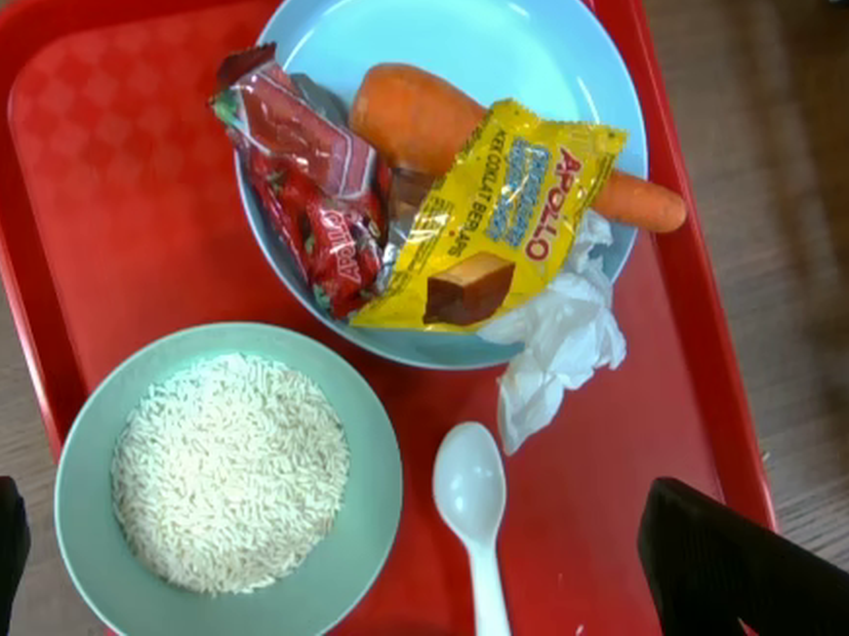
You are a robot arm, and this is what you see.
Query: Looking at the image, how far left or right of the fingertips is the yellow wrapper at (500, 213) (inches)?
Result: Probably 2 in right.
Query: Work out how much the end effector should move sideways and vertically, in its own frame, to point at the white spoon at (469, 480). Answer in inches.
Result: Shift 2 in right and 5 in down.
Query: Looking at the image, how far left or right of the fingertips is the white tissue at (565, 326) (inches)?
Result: Probably 3 in right.
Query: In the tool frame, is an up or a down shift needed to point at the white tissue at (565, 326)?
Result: Shift down.
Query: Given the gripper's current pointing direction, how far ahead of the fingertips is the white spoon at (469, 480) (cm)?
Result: Around 14 cm forward.
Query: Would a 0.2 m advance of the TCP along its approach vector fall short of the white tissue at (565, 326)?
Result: Nope.
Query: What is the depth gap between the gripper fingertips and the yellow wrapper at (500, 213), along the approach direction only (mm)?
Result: 125 mm more.
